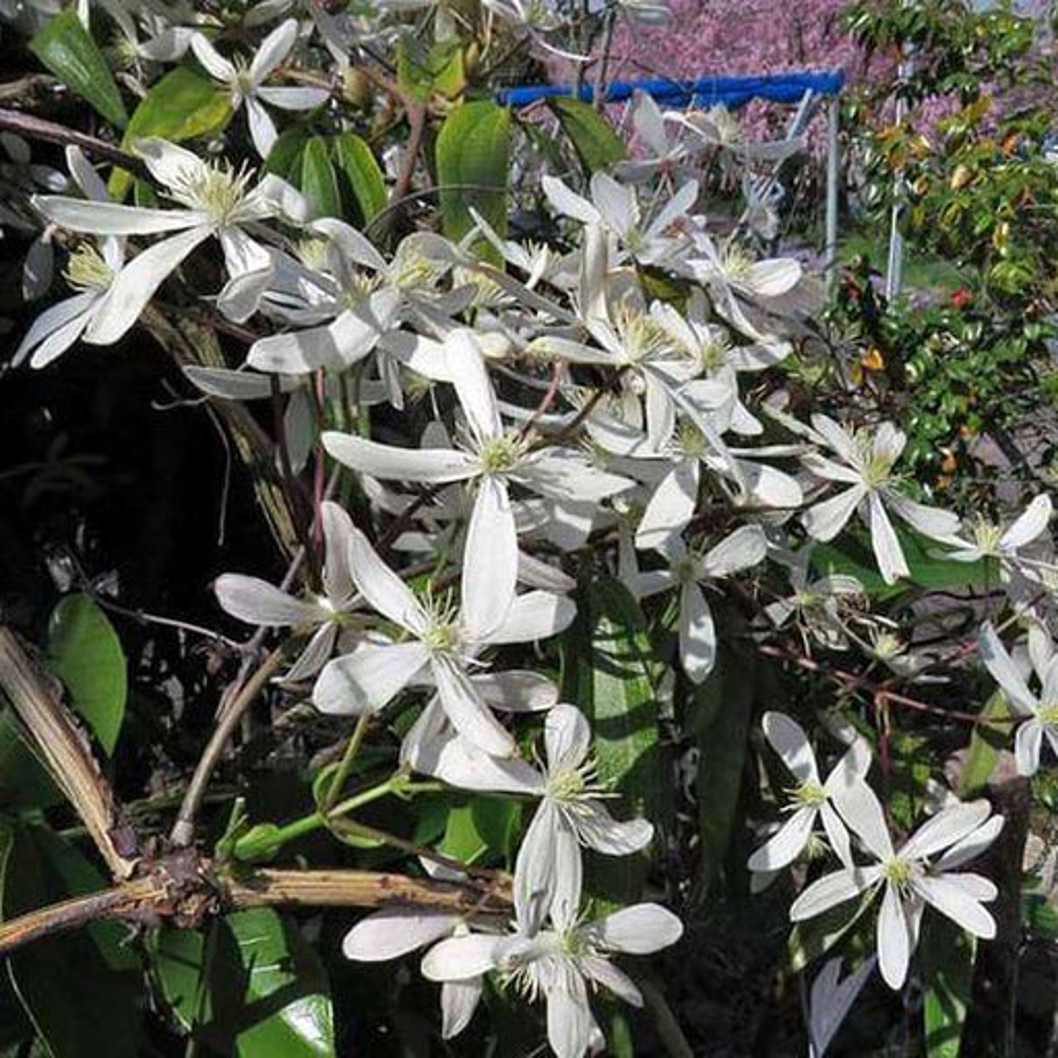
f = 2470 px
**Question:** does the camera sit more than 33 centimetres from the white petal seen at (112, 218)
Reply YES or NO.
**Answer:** YES

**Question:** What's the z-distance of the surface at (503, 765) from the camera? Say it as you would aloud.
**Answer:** Fifty-two centimetres

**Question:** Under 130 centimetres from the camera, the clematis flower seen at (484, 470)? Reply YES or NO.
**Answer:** YES

